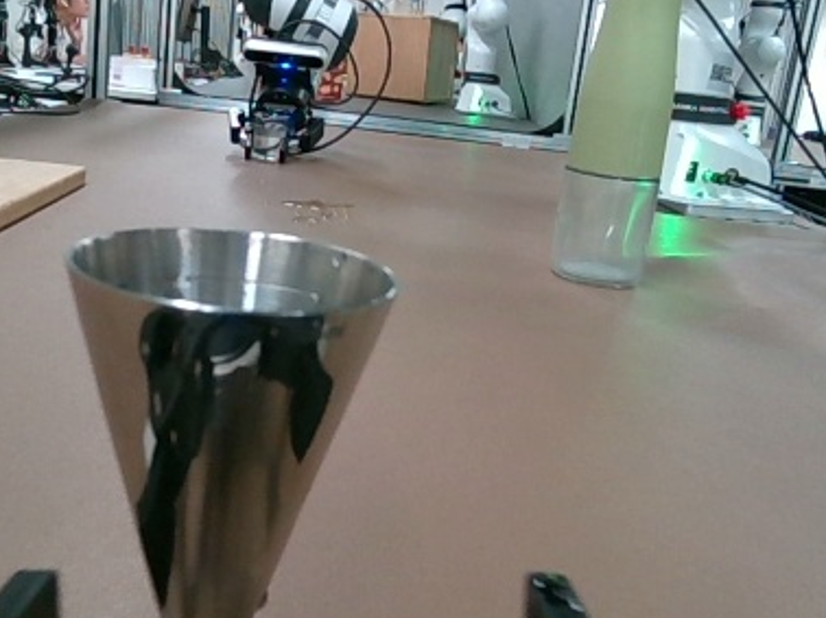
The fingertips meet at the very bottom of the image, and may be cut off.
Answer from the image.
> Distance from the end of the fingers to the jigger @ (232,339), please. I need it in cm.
8.1cm
